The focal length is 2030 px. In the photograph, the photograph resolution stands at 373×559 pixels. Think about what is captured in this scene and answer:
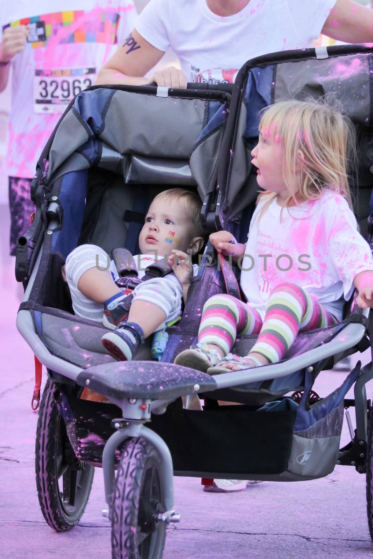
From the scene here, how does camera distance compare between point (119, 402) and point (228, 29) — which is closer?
point (119, 402)

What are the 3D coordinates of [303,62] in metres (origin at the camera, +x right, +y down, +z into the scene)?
(0.39, -0.72, 6.71)

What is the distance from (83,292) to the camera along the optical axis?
5993mm

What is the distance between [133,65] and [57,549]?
274 cm

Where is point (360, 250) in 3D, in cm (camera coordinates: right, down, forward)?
(48, -8, 560)

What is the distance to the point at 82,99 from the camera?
21.7ft

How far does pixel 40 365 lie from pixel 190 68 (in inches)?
87.8

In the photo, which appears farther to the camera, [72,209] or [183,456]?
[72,209]

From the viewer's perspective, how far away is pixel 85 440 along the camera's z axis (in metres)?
5.15

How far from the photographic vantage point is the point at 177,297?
595cm

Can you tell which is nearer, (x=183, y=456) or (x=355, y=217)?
(x=183, y=456)

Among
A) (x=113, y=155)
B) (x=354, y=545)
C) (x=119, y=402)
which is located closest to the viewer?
(x=119, y=402)

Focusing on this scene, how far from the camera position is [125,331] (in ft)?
17.6

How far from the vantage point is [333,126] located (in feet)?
20.3

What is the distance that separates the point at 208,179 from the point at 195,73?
40.2 inches

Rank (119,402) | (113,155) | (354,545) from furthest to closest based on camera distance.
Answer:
(113,155)
(354,545)
(119,402)

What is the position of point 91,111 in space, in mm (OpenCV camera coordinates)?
(-308, -547, 6601)

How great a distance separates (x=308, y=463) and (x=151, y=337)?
838 mm

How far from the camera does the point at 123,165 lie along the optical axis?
6.79 meters

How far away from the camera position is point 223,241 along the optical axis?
6240 millimetres

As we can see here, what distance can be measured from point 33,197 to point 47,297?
0.38 metres

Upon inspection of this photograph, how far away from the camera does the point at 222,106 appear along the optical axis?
683 centimetres

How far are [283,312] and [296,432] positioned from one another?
454 millimetres
